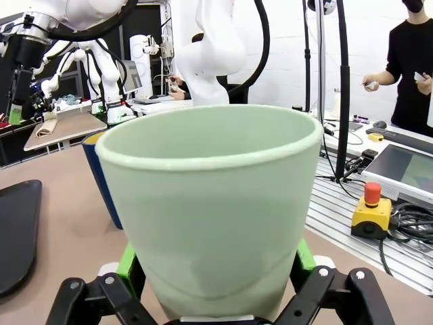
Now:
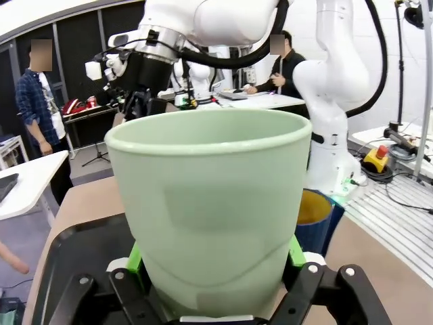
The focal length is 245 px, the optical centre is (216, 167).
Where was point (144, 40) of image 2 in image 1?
[22, 24]
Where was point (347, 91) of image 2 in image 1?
[220, 63]
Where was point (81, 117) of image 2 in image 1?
[7, 132]
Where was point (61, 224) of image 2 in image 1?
out of view
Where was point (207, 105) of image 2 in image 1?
[117, 109]
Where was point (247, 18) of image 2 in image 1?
out of view
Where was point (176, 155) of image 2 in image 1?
moved
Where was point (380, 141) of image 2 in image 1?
hidden
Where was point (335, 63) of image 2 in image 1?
[208, 39]
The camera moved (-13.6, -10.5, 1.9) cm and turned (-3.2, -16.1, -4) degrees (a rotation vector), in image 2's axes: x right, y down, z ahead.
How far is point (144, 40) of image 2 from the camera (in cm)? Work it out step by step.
In image 1: (22, 24)
Lens distortion: too large to triangulate
Depth ≈ 34.2 cm
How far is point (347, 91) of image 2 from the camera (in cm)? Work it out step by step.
In image 1: (220, 63)
Lens distortion: too large to triangulate
Depth ≈ 53.5 cm
